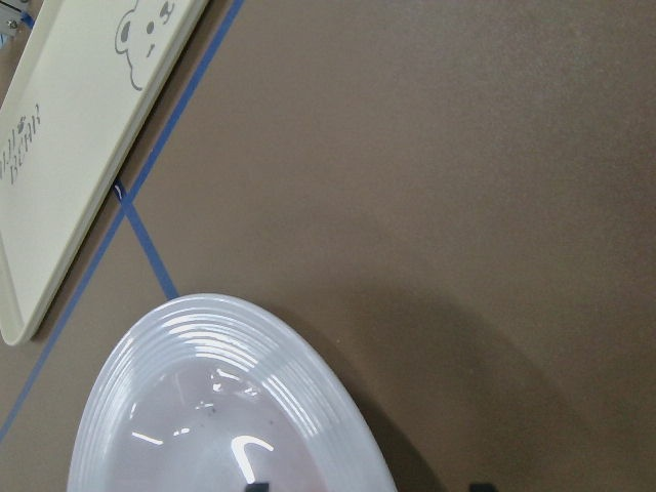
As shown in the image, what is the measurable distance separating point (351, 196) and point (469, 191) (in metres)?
0.055

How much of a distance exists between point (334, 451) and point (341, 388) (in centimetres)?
2.1

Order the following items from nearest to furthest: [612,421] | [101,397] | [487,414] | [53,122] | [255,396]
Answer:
[612,421], [487,414], [255,396], [101,397], [53,122]

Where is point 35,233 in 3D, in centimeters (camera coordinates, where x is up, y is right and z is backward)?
(1.0, -26.4, -42.6)

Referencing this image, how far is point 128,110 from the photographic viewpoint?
1.141ft

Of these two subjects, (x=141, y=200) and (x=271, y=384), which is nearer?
(x=271, y=384)

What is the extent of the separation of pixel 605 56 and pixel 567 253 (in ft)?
0.216

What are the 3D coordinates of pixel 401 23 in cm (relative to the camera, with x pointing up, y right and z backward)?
(9.7, 3.2, -20.8)

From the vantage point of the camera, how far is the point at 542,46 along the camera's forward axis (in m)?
0.168

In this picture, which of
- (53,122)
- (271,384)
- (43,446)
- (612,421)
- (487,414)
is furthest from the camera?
(53,122)

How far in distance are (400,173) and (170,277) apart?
6.45 inches

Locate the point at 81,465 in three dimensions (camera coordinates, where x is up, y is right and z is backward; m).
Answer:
(-0.119, -0.133, -0.253)

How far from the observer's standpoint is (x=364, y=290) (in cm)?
20.1

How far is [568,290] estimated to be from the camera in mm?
152

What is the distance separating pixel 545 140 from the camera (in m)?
0.163

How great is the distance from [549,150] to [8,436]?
18.59 inches

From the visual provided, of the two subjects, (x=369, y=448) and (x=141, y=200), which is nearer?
(x=369, y=448)

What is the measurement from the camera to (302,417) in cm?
17.1

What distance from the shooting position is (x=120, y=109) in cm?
35.6

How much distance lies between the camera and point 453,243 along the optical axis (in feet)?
0.587

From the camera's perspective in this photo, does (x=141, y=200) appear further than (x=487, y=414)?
Yes

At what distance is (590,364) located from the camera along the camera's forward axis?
0.478 ft

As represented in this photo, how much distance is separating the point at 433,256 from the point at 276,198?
0.094 m
